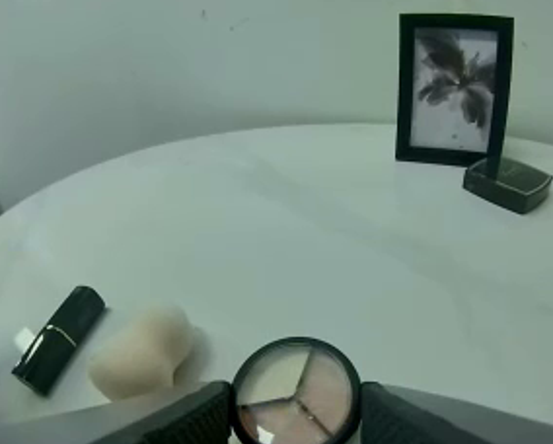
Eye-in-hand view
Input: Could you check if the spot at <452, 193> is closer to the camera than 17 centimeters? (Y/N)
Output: N
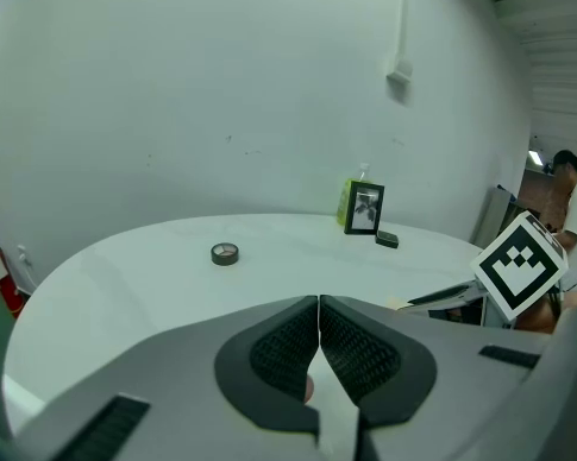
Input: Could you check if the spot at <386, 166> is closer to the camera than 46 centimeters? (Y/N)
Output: N
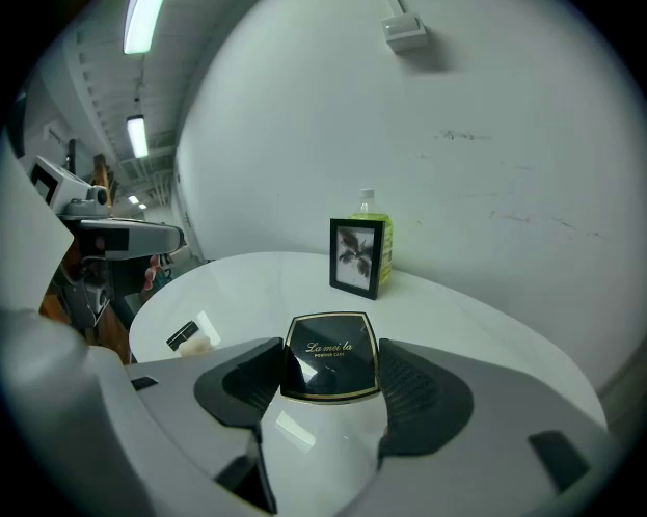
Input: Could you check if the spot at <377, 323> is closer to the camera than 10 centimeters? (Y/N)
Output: N
